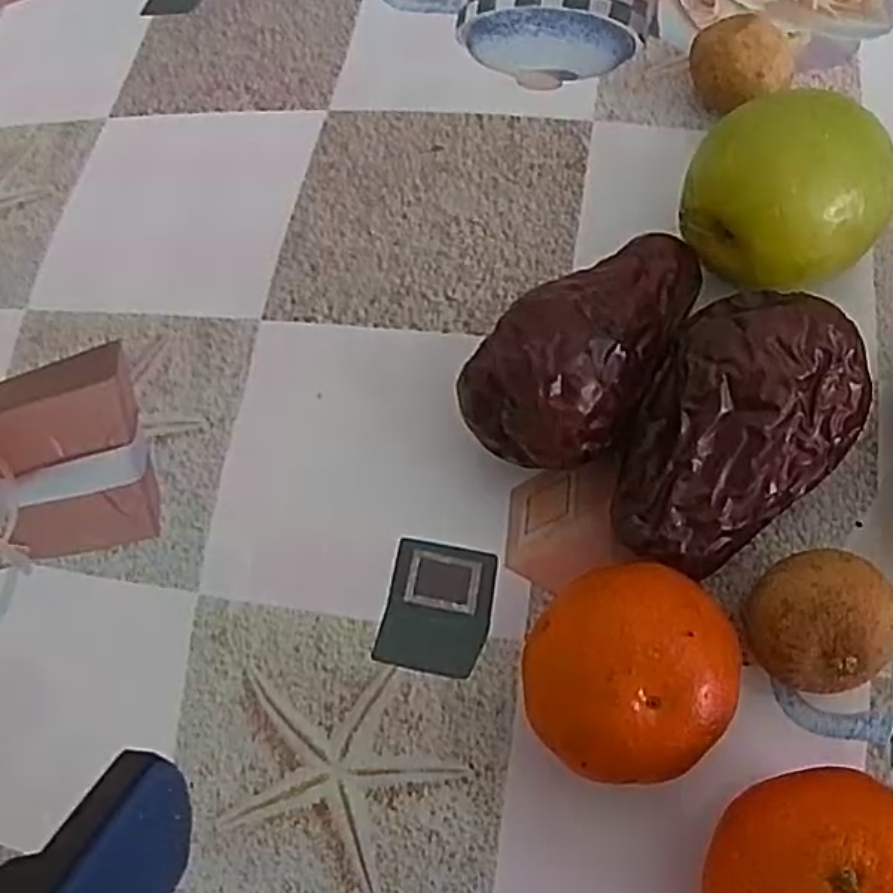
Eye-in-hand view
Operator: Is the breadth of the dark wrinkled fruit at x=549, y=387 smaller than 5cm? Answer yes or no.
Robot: Yes.
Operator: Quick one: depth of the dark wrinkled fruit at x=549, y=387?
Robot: 14.7cm.
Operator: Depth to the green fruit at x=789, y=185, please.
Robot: 15.5cm.
